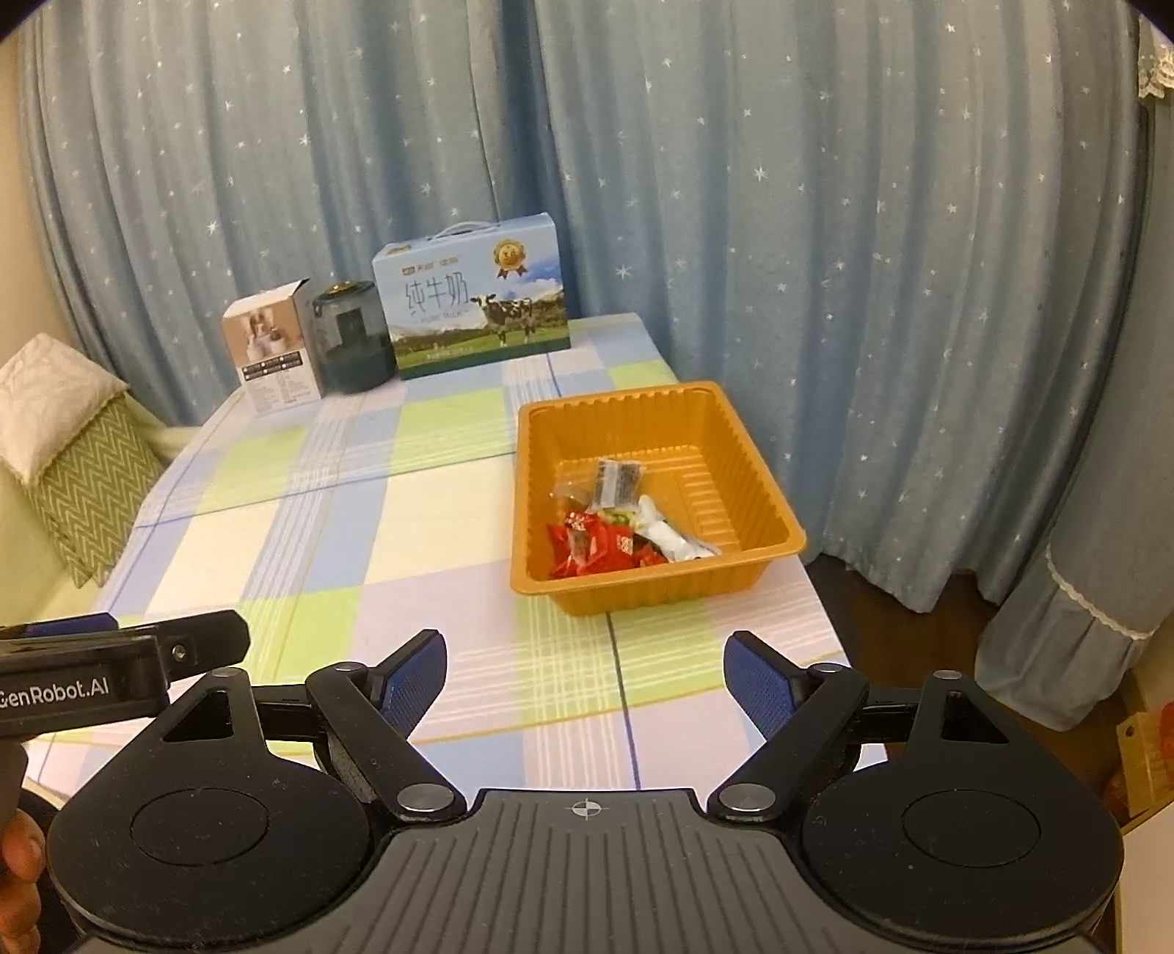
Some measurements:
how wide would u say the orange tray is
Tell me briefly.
21.4 cm or so.
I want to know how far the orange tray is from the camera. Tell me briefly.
Around 55.8 cm.
